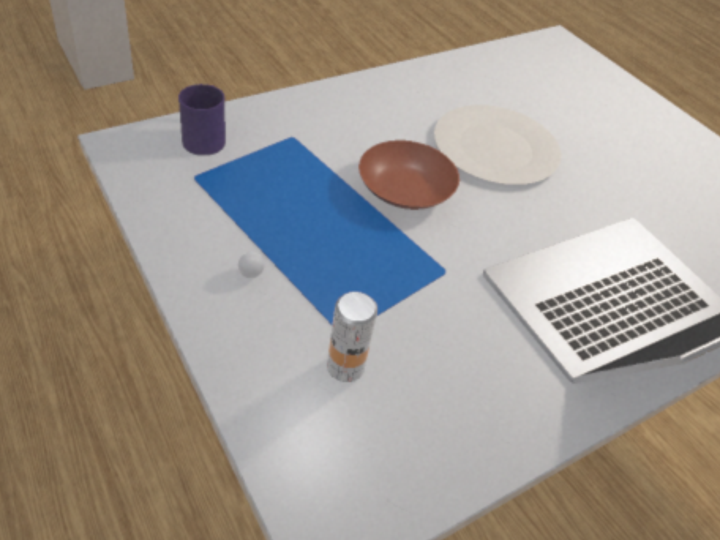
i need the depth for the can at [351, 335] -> ~0.859 m.
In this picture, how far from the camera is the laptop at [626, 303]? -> ~1.085 m.
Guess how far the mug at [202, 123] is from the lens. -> ~1.166 m.
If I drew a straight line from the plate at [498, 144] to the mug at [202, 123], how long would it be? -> ~0.567 m.
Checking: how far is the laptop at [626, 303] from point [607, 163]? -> ~0.373 m.
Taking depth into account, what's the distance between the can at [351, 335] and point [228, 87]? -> ~2.171 m.
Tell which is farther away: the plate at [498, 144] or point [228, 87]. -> Point [228, 87].
